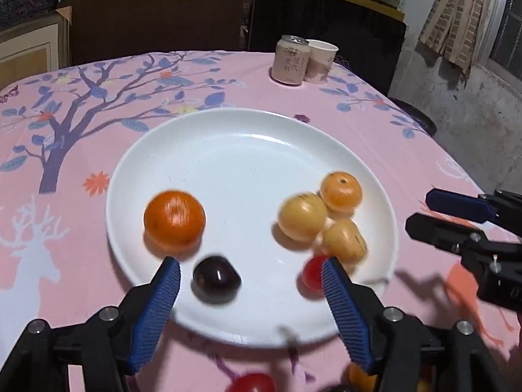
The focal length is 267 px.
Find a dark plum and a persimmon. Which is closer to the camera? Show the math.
Dark plum: at (216, 279), depth ≈ 16.4 cm
Persimmon: at (341, 191), depth ≈ 23.9 cm
Compare the depths: 16.4 < 23.9
Closer: dark plum
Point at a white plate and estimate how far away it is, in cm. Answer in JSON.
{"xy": [254, 135], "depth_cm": 31.0}
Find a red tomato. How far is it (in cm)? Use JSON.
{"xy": [313, 273], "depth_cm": 17.8}
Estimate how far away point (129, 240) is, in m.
0.181
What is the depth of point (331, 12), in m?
1.086
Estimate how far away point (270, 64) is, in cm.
54.0
